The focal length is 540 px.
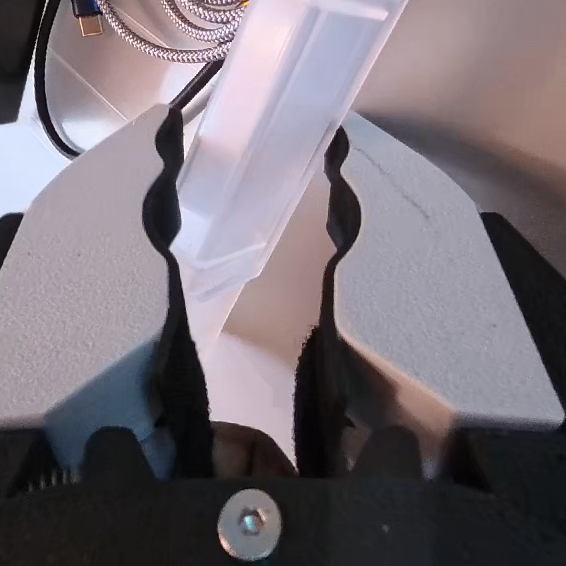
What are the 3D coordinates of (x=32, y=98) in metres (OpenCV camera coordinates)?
(-0.112, -0.083, 0.219)

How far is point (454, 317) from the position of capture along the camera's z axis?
78 mm

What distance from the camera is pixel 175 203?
0.105 metres

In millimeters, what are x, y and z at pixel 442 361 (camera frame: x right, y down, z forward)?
(20, 8, 74)

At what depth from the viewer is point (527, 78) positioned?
4.37 inches

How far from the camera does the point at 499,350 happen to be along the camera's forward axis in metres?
0.075

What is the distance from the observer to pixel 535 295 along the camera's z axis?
0.268 ft

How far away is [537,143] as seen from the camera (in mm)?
115

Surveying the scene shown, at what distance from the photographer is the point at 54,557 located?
54mm

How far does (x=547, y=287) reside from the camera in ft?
0.271

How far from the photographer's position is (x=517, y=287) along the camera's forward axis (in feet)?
0.271
